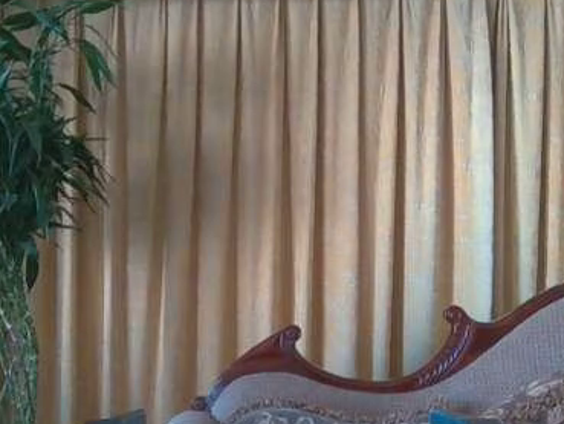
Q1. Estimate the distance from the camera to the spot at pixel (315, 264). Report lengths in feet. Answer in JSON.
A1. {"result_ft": 8.7}

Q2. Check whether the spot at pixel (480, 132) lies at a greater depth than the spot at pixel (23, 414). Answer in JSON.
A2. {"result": true}

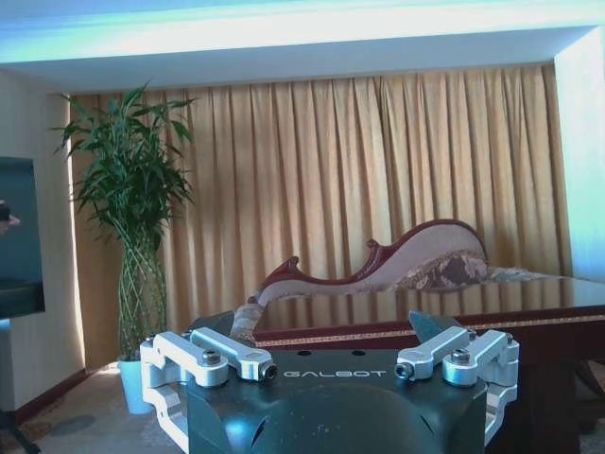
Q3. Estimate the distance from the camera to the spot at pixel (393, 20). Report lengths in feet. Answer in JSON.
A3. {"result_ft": 7.8}

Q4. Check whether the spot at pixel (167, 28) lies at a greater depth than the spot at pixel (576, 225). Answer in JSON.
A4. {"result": false}

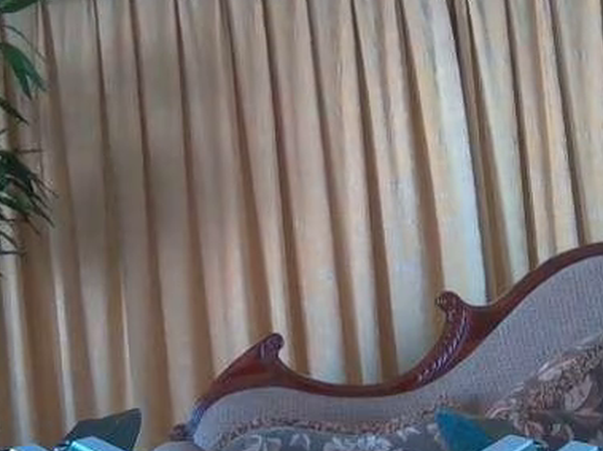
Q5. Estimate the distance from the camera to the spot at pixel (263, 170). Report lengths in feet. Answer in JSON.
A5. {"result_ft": 8.3}

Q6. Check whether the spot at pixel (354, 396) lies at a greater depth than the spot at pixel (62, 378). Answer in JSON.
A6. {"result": false}

